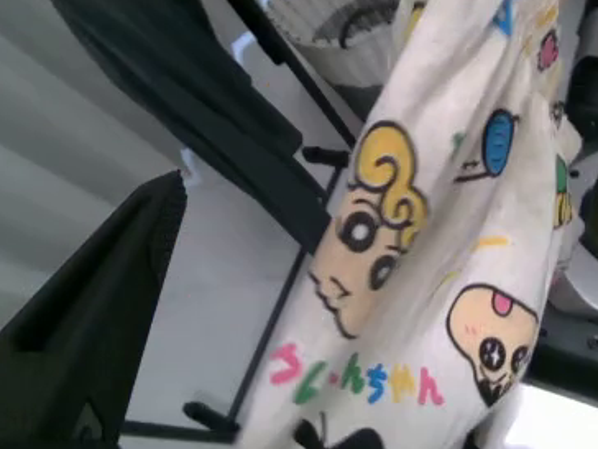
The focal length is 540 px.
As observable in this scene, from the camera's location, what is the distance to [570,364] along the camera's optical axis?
1.169 feet

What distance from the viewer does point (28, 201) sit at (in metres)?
1.378

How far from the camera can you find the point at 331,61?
995mm

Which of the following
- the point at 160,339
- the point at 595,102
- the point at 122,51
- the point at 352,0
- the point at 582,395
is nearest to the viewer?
the point at 582,395

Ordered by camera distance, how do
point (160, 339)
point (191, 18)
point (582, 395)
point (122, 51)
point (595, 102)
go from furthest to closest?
point (160, 339), point (191, 18), point (122, 51), point (595, 102), point (582, 395)

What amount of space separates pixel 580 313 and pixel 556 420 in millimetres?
79

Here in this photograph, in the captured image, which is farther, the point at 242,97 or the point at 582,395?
the point at 242,97

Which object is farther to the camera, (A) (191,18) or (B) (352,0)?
(B) (352,0)

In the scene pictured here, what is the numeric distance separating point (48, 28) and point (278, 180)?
806 millimetres

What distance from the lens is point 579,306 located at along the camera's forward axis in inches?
14.18

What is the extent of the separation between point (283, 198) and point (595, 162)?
0.548 metres

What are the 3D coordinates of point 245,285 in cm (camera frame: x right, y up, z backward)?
(-13.5, -15.9, -143.1)

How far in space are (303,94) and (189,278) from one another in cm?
64.4

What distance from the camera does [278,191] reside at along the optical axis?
860 mm

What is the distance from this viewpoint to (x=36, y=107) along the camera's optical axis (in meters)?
1.327

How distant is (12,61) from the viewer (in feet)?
4.089

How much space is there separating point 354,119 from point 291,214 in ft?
1.681

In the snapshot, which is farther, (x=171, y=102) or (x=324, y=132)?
(x=324, y=132)

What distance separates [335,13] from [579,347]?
3.485 ft

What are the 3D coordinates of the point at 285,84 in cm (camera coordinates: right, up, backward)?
(-3.9, 44.3, -168.8)

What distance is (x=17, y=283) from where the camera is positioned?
1404 mm

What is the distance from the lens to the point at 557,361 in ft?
1.181

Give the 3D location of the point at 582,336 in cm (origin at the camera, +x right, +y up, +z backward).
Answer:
(20.0, -7.9, -36.2)
